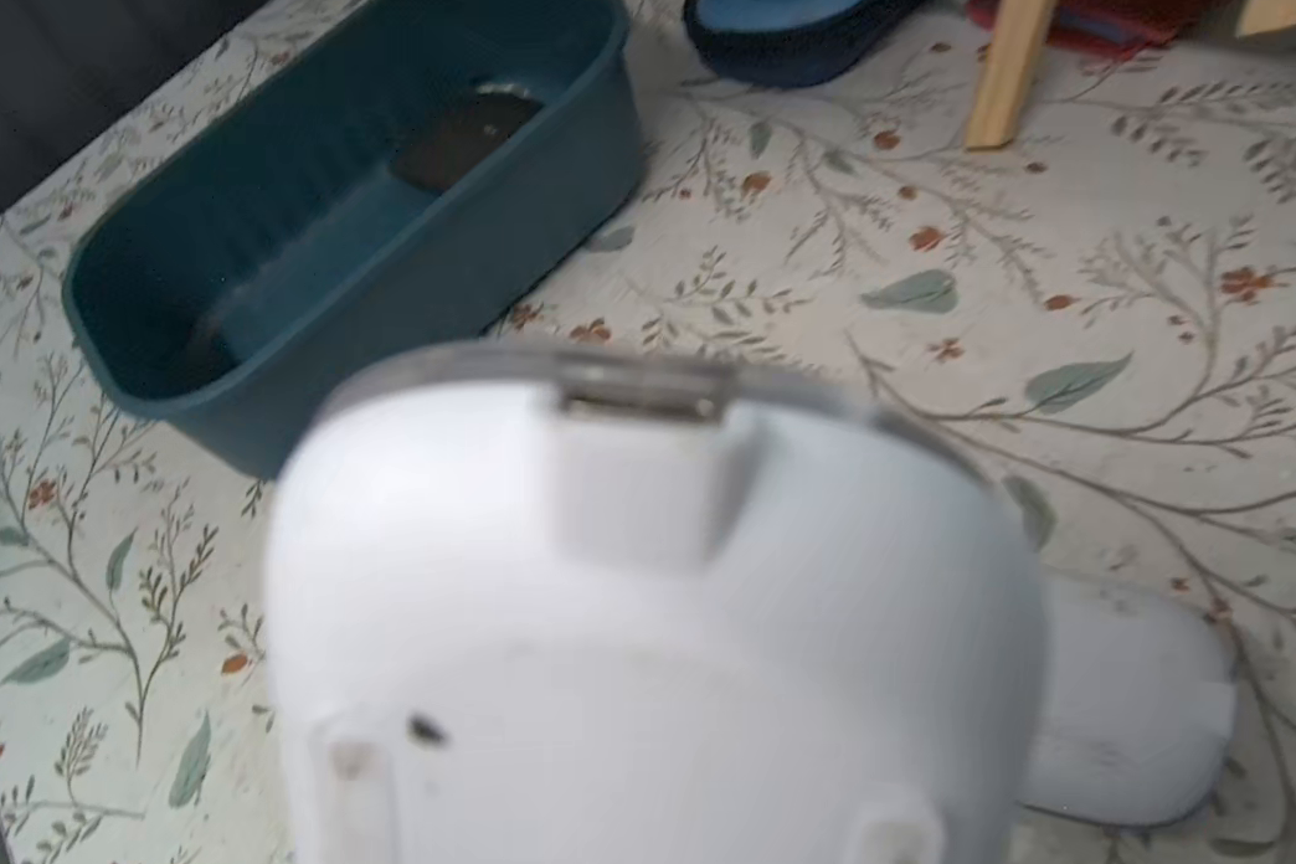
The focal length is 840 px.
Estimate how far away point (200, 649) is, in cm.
31.0
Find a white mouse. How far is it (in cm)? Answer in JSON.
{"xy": [1138, 670], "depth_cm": 18.5}
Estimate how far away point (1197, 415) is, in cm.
23.8
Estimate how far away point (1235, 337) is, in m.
0.247
